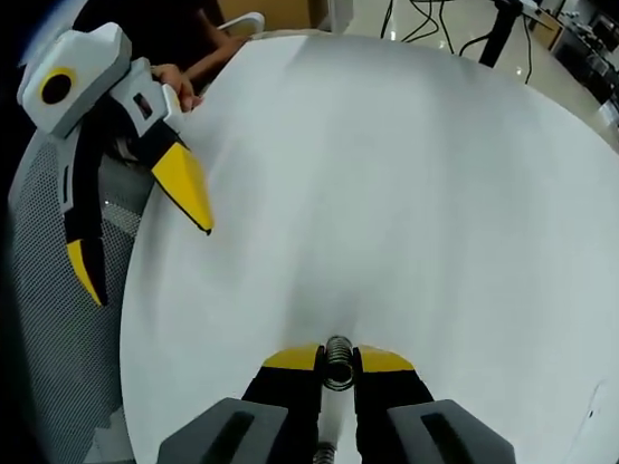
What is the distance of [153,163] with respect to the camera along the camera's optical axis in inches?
4.22

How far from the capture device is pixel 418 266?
0.150 metres

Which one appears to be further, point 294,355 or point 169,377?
point 169,377

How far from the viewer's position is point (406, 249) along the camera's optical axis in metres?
0.155

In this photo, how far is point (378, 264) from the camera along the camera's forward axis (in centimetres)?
15.5

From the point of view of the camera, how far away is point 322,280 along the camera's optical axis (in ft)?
0.516

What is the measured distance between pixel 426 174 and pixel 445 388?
0.167 metres

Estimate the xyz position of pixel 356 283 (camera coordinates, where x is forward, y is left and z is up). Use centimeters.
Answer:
(15.3, -3.2, -3.5)

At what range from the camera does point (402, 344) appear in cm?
13.6

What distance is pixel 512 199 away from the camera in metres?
0.152

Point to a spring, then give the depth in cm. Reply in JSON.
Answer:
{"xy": [337, 365], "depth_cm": 9.5}

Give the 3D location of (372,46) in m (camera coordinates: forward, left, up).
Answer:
(0.238, -0.076, 0.253)

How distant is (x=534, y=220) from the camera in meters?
0.143

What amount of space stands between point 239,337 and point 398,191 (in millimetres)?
160

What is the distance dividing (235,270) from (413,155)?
0.170 meters

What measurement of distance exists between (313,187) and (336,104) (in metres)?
0.097

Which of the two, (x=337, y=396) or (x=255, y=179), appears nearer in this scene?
(x=337, y=396)

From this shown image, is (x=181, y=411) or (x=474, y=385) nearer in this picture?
(x=474, y=385)
